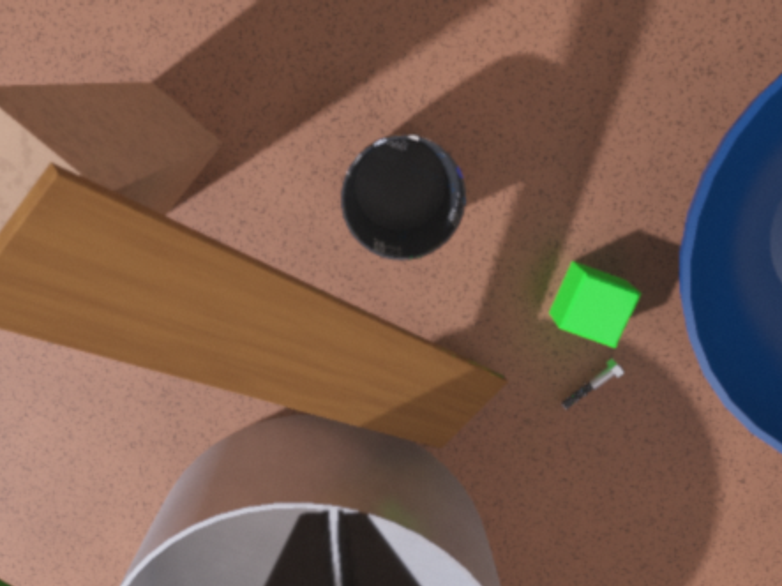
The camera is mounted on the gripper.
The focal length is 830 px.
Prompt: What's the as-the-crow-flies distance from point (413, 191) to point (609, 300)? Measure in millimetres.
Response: 92 millimetres.

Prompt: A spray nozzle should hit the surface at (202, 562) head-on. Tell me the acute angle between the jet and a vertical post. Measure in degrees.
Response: 0°.

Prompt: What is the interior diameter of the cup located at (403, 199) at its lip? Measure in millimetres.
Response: 45 millimetres.

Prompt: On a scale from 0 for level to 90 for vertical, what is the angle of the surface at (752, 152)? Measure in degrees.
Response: 40°.

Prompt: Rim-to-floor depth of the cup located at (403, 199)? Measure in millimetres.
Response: 40 millimetres.

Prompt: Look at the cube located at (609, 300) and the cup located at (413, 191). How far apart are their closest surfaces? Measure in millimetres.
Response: 59 millimetres.

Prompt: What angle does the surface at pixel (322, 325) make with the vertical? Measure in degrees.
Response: 45°.

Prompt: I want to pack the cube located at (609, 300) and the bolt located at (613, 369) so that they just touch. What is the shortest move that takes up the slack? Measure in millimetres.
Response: 13 millimetres.

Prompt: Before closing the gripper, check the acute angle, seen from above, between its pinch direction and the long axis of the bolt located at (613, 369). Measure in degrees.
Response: 43°.

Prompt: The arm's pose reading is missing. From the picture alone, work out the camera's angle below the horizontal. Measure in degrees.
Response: 76°.

